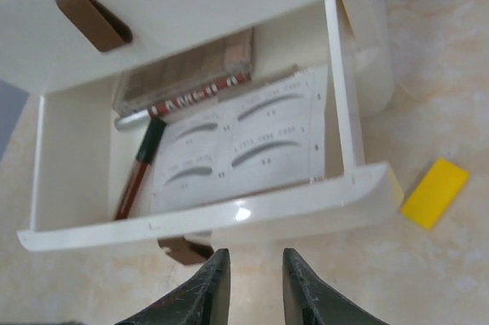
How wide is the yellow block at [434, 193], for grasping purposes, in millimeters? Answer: I'd estimate 28 mm.
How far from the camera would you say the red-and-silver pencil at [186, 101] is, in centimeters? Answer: 29.6 cm, roughly.
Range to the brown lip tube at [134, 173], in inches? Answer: 12.1 in, roughly.
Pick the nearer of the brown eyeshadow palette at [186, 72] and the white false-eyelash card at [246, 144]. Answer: The white false-eyelash card is in front.
